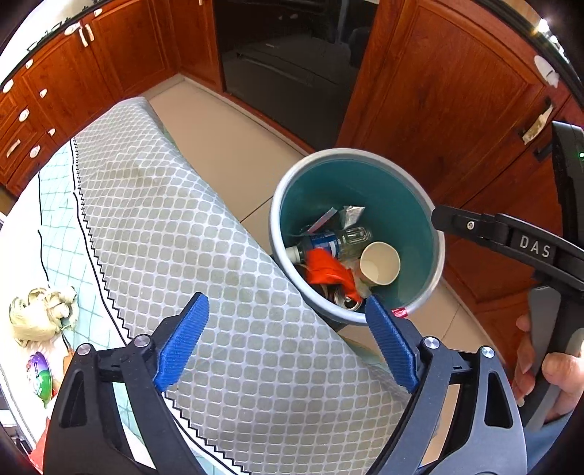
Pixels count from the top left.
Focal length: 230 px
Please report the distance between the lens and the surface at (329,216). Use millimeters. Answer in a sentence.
The distance between the lens and the surface at (329,216) is 314 millimetres.
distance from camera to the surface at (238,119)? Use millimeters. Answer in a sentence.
The camera is separated from the surface at (238,119) by 898 millimetres.
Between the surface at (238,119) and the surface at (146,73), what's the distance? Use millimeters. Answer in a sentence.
From the surface at (238,119) to the surface at (146,73) it is 672 millimetres.
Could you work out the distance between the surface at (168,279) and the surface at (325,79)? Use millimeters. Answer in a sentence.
The segment joining the surface at (168,279) and the surface at (325,79) has a length of 557 millimetres.
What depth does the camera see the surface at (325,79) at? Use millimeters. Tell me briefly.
The surface at (325,79) sits 457 millimetres from the camera.
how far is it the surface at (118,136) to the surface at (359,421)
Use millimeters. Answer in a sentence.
The distance of the surface at (118,136) from the surface at (359,421) is about 406 millimetres.
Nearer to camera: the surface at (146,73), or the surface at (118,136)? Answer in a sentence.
When the surface at (146,73) and the surface at (118,136) are compared by distance to the camera, the closer is the surface at (118,136).
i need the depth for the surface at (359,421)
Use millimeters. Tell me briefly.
The depth of the surface at (359,421) is 123 millimetres.
